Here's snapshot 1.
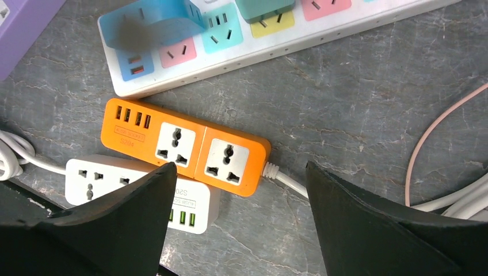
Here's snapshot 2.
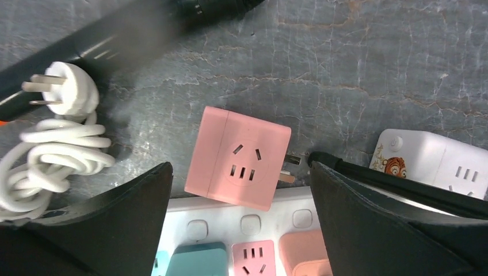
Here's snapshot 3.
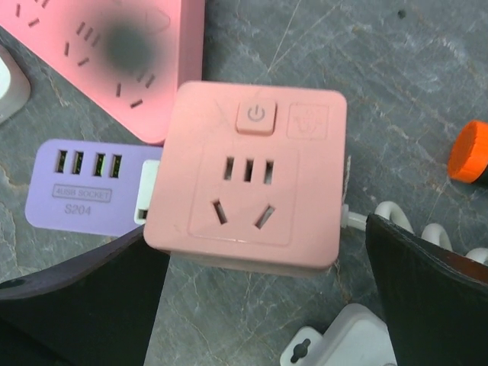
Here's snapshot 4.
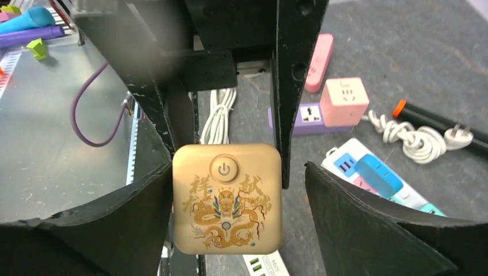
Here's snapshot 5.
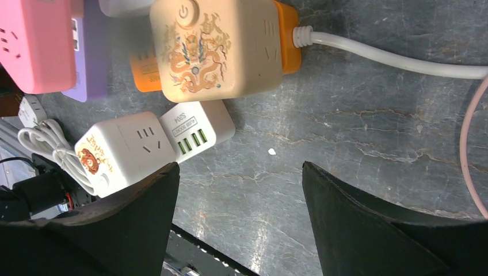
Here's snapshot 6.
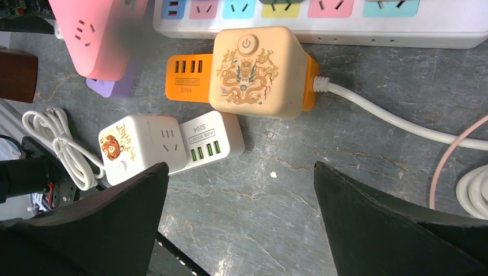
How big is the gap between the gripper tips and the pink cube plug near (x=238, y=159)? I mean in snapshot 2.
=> 0.5 inches
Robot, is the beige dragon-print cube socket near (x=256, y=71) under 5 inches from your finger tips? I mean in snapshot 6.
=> yep
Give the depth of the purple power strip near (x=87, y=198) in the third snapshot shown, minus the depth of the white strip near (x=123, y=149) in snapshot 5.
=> -1.1 inches
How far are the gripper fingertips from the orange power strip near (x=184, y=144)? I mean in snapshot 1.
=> 3.4 inches
